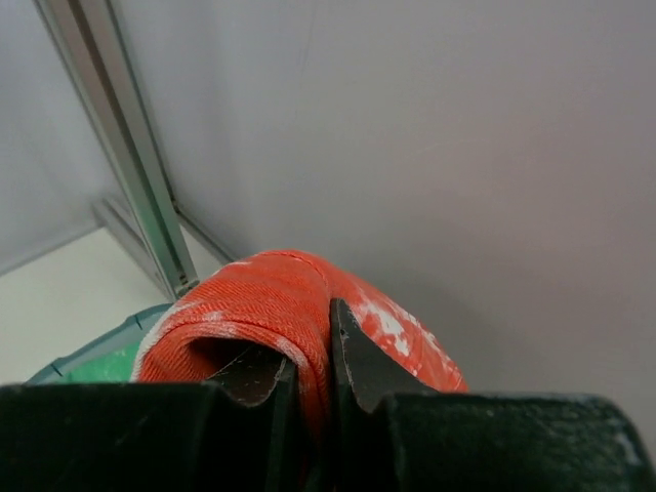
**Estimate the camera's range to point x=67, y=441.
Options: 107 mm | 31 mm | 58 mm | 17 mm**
31 mm

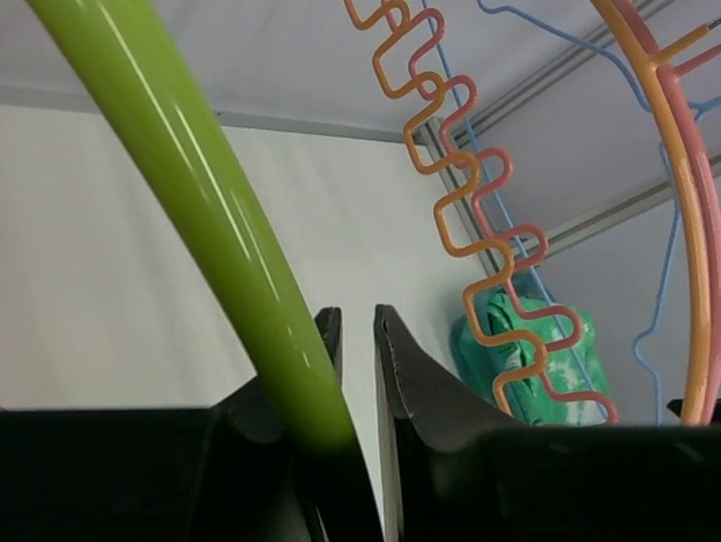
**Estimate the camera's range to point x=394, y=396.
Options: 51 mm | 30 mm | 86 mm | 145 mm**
86 mm

